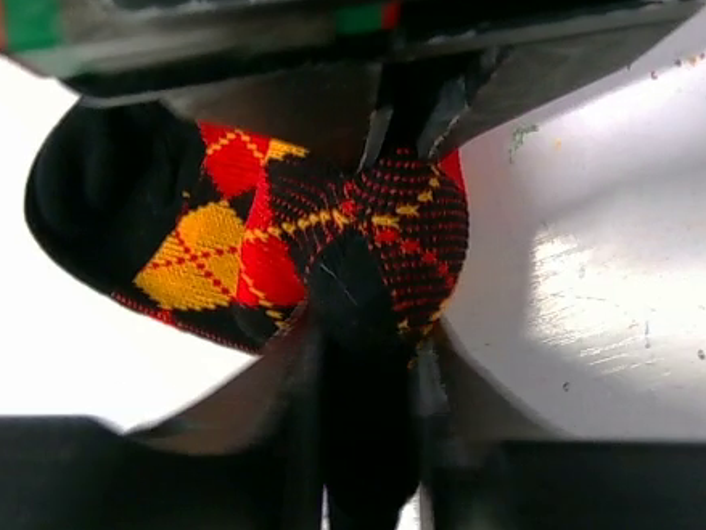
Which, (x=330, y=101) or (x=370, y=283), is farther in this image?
(x=370, y=283)

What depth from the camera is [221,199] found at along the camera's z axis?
0.18 meters

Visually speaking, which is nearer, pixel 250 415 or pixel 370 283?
pixel 250 415

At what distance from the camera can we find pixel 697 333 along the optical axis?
0.416ft

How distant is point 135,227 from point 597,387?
13.0 centimetres

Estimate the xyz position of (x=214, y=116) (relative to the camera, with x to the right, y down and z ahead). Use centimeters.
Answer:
(-1.4, -1.5, 6.6)

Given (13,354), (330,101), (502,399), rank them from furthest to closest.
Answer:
(13,354) > (502,399) > (330,101)

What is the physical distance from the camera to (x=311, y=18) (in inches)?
1.81

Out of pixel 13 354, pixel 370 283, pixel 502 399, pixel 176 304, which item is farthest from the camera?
pixel 13 354

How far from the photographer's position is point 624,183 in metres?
0.14

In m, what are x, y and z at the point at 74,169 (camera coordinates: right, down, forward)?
(-0.078, -0.027, 0.181)

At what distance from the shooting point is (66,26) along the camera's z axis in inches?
1.78

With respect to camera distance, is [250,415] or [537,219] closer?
[250,415]

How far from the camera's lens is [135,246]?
0.18 meters

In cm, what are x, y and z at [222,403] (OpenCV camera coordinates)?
(-1.7, 1.9, 8.7)

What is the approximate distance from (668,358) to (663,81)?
0.201 feet

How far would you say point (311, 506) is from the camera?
0.283ft

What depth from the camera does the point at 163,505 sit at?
0.147 feet

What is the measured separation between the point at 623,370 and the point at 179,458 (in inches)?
4.58

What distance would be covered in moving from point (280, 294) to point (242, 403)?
0.174ft

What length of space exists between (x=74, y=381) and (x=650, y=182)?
7.58 inches

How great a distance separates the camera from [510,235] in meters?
0.15
